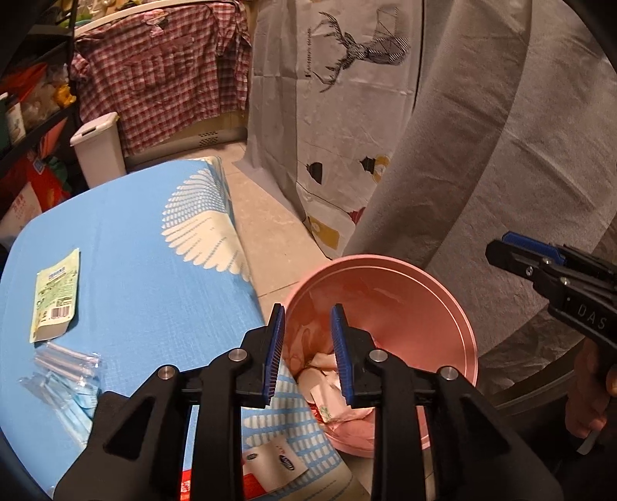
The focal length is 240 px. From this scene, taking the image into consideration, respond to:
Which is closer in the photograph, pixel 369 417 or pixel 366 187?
pixel 369 417

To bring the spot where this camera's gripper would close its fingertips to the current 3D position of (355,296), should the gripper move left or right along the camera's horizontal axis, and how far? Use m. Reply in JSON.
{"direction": "right", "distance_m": 0.069}

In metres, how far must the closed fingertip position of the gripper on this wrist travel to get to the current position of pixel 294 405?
0.08

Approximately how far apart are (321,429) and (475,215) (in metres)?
0.33

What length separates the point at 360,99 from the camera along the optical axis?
36.3cm

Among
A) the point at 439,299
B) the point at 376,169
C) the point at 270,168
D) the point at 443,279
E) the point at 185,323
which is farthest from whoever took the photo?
the point at 270,168

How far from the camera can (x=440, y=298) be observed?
0.950ft

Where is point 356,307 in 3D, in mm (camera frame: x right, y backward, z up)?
(76, -366, -89)

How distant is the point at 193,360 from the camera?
0.527 feet

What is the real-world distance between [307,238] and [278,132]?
1.223 feet

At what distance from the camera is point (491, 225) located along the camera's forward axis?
10.06 inches

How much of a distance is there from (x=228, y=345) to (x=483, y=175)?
36.2 centimetres

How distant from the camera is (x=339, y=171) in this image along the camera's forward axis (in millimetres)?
502

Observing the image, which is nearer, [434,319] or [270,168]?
[434,319]

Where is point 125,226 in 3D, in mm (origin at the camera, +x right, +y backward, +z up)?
(-245, -246, 33)

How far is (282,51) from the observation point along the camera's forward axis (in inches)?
19.13

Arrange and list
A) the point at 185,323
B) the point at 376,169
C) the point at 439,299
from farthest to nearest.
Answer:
1. the point at 376,169
2. the point at 439,299
3. the point at 185,323

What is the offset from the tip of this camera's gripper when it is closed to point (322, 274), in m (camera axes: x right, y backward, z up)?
(0.016, -0.158, 0.007)

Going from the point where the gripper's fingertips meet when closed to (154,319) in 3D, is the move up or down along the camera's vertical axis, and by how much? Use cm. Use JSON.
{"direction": "down", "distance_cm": 2.7}

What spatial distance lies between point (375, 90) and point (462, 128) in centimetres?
17.9

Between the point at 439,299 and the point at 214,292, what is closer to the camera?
the point at 214,292

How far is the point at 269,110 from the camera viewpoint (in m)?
0.73

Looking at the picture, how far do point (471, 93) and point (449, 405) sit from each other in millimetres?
327

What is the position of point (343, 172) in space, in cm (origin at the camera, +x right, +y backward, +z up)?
(7.4, -49.4, 17.2)

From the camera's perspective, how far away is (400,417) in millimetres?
49

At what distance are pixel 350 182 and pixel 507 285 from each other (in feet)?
1.22

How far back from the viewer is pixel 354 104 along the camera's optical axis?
0.38 m
